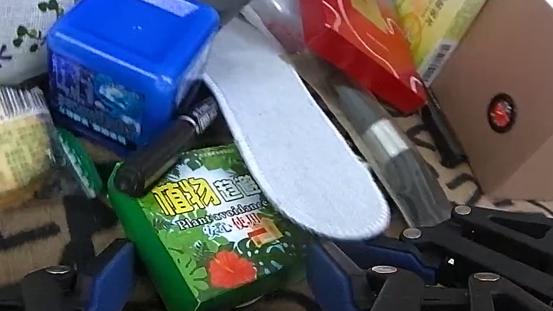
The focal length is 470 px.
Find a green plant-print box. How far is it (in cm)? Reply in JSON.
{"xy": [214, 235], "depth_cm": 14.8}
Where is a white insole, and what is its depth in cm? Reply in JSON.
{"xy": [286, 138], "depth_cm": 19.4}
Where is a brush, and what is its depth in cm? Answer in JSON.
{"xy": [387, 144], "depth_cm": 23.4}
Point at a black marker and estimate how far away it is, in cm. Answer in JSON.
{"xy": [167, 147], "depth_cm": 15.9}
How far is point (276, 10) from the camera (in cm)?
27.0
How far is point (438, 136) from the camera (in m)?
0.285
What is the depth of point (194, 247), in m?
0.143
